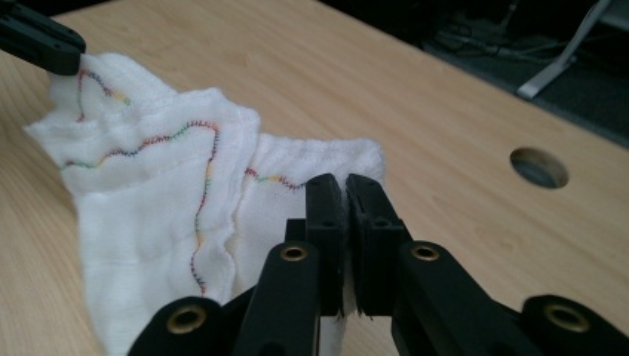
What's the depth to the spot at pixel (592,273), in cm? A rough figure will do.
Maybe 23 centimetres.

What's the z-distance of the spot at pixel (236,61) from the camera, in cm? A rough figure will do.
About 37 centimetres.

what is the distance from camera to the spot at pixel (534,58) minus the distance to the spot at pixel (610,272)
Use cm. A rough figure will do.
It's 140 centimetres deeper.

How far is the spot at pixel (426,150) away from the spot at pixel (592,273), in cm? A rough figure will do.
The distance is about 15 centimetres.

Tell me how far into the scene the spot at pixel (426,150) sits, measured from the camera. Use cm. A rough figure will do.
About 30 centimetres.

Is it the case that the spot at pixel (25,230) lies farther from the camera than the spot at pixel (502,125)?
no

